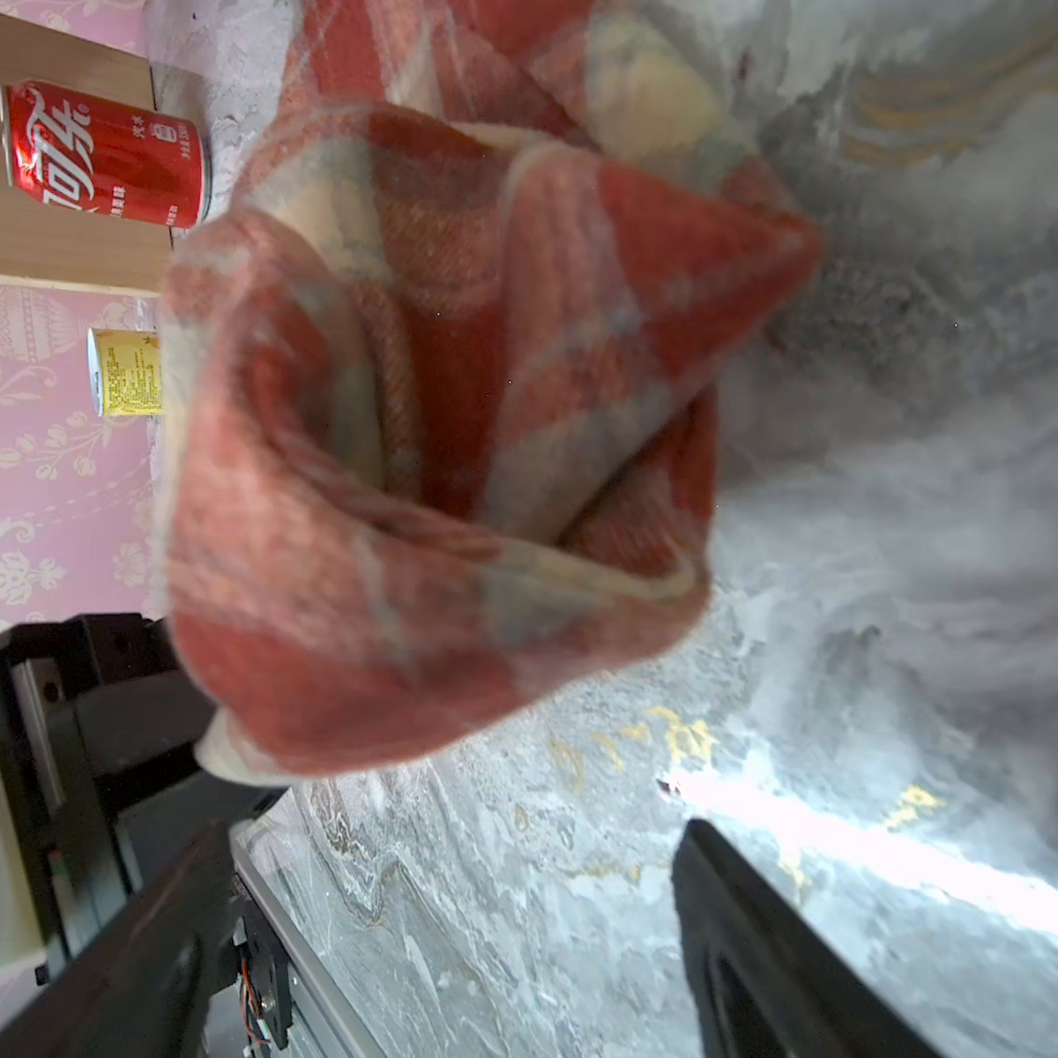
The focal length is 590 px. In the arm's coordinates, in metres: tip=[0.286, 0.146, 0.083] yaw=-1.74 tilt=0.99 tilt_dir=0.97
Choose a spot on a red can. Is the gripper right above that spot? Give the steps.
Red can: pixel (99, 156)
Where the gripper would land: (714, 729)
Offset right in the picture ≈ -0.370 m
Offset up in the picture ≈ 0.230 m
Picture right, in the arm's axes = (cos(yaw), sin(yaw)) = (cos(-1.74), sin(-1.74)) = (-0.168, -0.986)
Picture up, in the arm's axes = (-sin(yaw), cos(yaw)) = (0.986, -0.168)
Move = offset right · picture right + offset up · picture up = -0.370 · (-0.168, -0.986) + 0.230 · (0.986, -0.168) = (0.289, 0.326) m
New position = tip + move = (0.286, 0.146) + (0.289, 0.326) = (0.575, 0.472) m
Length of the move = √(0.289² + 0.326²) = 0.436 m
Lined up (within 0.02 m)? 0.436 ≥ 0.02, so no
